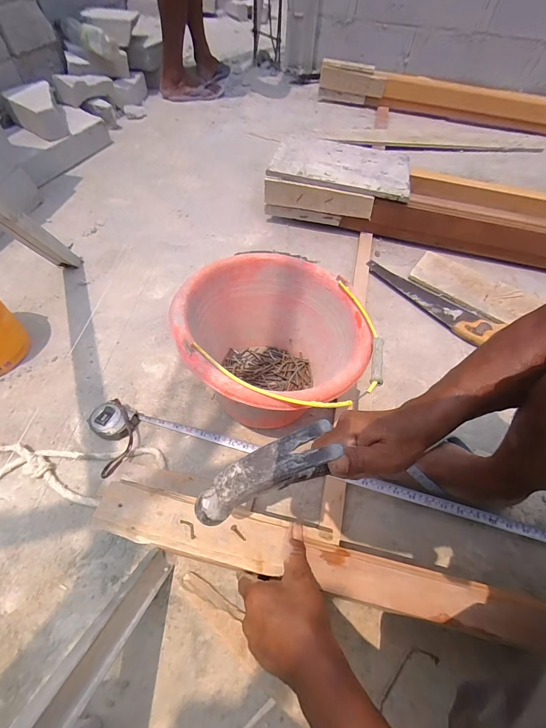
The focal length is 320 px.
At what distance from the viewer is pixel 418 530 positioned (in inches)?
19.59

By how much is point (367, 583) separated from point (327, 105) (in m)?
1.89

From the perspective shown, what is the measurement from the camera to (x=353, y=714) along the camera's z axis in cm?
22.6

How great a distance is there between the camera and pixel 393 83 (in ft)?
4.62

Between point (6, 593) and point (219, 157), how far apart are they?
4.277ft

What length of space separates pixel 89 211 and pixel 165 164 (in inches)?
13.48

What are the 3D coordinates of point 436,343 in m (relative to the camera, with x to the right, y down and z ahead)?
(0.370, -0.045, 0.719)

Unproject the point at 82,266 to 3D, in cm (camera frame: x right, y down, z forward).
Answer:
(-46.5, -23.9, 81.1)

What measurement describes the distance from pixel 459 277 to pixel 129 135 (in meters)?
1.29

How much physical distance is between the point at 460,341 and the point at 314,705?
68.8cm

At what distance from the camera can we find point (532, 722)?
194 millimetres

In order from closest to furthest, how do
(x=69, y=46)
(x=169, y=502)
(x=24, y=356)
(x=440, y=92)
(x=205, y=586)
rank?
(x=169, y=502), (x=205, y=586), (x=24, y=356), (x=69, y=46), (x=440, y=92)

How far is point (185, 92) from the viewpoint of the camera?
1520 mm

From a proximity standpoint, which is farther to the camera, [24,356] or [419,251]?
[419,251]

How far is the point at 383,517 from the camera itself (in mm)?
505

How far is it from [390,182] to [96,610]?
102.9cm

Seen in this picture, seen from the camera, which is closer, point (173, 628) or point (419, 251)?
point (173, 628)

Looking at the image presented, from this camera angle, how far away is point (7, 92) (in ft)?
3.47

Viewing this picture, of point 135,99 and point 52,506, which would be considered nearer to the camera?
point 52,506

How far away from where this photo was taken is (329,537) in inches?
15.10

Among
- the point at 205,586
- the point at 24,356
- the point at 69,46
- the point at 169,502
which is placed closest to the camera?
the point at 169,502

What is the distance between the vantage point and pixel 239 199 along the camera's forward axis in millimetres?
1020

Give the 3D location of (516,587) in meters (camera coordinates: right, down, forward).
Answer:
(0.355, 0.327, 0.459)
